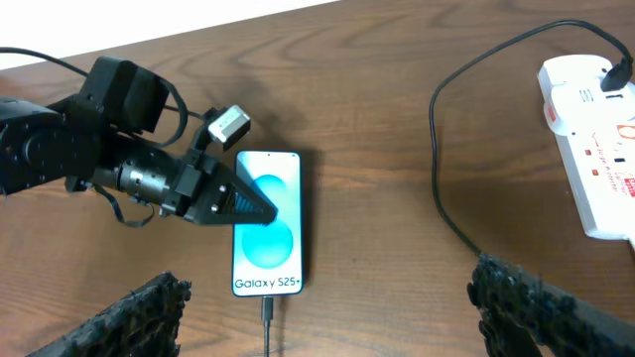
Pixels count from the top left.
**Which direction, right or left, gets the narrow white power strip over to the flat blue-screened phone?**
Left

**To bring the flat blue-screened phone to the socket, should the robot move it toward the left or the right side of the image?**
Right

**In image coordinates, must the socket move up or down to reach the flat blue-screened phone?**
Down

